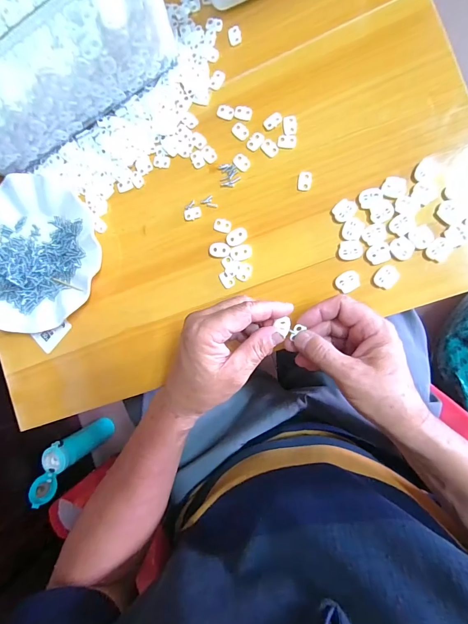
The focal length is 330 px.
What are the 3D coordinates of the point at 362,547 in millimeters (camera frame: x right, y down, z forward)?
(96, 176, 243)

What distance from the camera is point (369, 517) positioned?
0.265 metres

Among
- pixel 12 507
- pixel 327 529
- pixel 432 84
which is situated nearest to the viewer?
pixel 327 529

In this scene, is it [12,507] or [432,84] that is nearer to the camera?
[432,84]

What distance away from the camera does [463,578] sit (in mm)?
209

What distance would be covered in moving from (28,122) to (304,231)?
0.309 m

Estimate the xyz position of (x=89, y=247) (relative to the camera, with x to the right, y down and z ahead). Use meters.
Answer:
(-0.168, -0.075, 0.380)

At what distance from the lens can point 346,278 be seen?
1.100 ft

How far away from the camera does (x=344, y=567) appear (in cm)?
23.2

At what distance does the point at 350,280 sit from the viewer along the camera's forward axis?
1.097 ft

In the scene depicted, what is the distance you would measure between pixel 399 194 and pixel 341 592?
33.4 centimetres

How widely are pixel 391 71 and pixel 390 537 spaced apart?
416 mm

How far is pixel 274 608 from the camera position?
216mm

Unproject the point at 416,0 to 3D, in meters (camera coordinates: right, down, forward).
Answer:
(0.177, -0.302, 0.317)

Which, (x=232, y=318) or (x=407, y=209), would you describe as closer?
(x=232, y=318)

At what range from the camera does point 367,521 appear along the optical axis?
0.863 ft

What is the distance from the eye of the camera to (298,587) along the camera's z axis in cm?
22.7

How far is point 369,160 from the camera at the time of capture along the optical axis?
33.2 cm

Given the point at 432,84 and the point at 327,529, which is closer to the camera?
the point at 327,529

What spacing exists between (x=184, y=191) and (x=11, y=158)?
7.88 inches

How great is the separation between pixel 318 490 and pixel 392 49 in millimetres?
429

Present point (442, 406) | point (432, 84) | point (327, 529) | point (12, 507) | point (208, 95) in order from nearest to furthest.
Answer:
1. point (327, 529)
2. point (432, 84)
3. point (208, 95)
4. point (442, 406)
5. point (12, 507)

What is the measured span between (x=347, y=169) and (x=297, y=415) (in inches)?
11.49
